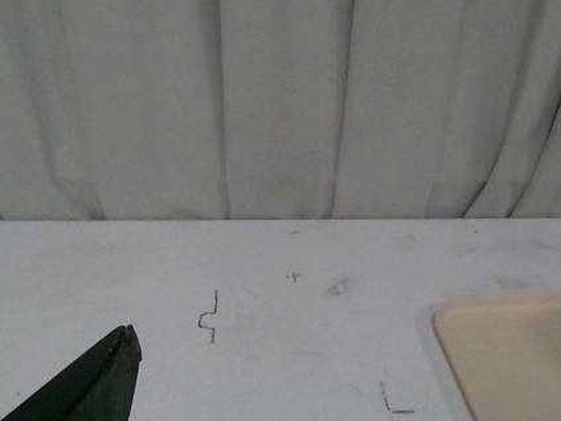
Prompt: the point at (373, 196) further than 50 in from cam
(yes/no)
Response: No

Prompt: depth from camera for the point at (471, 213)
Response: Its depth is about 62.5 cm.

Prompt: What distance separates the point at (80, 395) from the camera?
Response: Depth: 7.8 cm.

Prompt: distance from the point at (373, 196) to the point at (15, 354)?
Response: My estimate is 38.6 cm.

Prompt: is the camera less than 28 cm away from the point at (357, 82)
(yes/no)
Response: No

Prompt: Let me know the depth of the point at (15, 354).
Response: 44.0 cm or so.

